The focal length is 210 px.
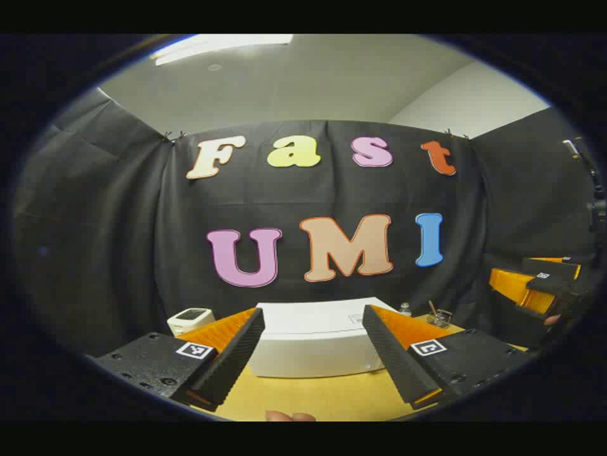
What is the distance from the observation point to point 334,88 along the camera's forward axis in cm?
86.9

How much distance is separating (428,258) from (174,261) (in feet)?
3.212

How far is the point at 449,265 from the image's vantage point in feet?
1.992

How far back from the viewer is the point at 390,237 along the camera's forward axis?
0.657 metres

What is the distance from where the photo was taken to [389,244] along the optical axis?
65.6 centimetres

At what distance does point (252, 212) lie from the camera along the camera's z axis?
0.676 metres

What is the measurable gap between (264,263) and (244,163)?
0.411 m

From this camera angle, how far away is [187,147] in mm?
692

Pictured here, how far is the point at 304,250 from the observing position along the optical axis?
0.670 m

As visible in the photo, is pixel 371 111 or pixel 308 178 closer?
pixel 308 178

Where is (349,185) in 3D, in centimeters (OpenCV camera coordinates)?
(15.7, -16.8, 67.0)

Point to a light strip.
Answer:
(220, 45)

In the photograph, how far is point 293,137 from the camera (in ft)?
2.258

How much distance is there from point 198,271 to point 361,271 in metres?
0.594

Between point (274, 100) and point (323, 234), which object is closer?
point (323, 234)

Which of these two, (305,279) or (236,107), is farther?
(236,107)

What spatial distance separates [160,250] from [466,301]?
4.147 ft

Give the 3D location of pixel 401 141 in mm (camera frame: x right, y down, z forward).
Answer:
(393, -401, 682)
